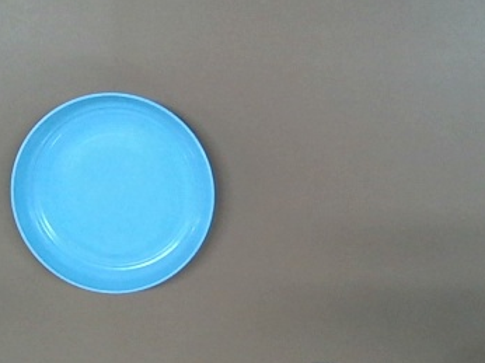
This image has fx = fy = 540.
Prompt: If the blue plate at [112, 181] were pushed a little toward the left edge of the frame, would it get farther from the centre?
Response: yes

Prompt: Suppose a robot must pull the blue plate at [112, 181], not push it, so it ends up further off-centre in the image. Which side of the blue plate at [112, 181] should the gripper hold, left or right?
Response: left

